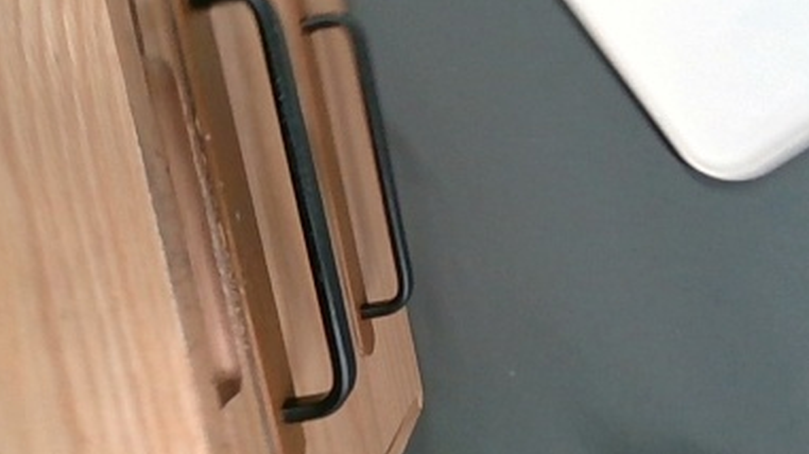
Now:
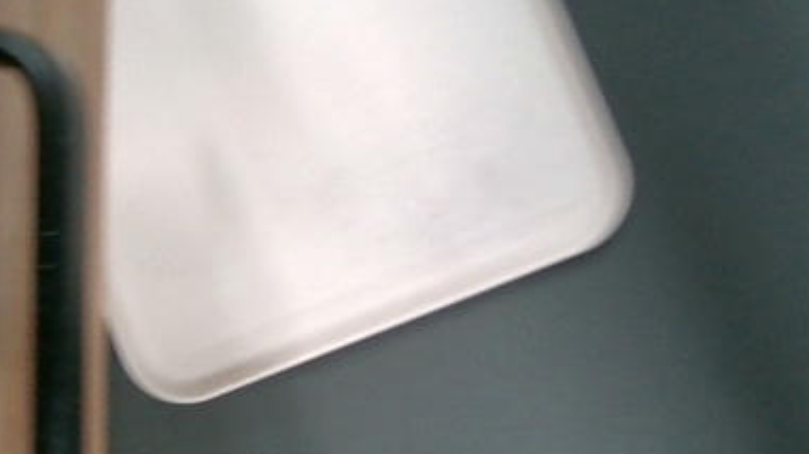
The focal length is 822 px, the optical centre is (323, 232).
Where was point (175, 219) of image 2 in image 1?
[692, 30]
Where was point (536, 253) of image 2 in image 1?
out of view
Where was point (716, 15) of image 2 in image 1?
out of view
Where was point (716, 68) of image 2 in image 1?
out of view
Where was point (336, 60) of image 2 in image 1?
out of view
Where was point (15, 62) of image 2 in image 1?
moved
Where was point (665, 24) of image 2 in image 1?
out of view
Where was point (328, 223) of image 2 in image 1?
out of view
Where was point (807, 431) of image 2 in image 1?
out of view
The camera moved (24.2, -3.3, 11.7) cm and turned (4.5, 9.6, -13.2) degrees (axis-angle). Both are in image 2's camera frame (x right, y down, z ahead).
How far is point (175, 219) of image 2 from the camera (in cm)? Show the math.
Same point in image 1: (692, 30)
Lens distortion: small
Without the rotation = (692, 30) rotated by (-4.5, -9.6, 13.2) degrees = (560, 174)
Disparity in x = 560 - 175 = 385 px
Pixels from centre = 560 - 323 = 237 px
Depth = (focal length · move right - pixels from centre · move ahead) / disparity = (822 · 24.2 - 237 · 11.7) / 385 = (19892.4 - 2772.9) / 385 = 17119.5 / 385 = 44.5 cm
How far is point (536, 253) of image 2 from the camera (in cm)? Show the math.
Same point in image 1: out of view, so can't triangulate
Depth by eye ≈ 41.4 cm
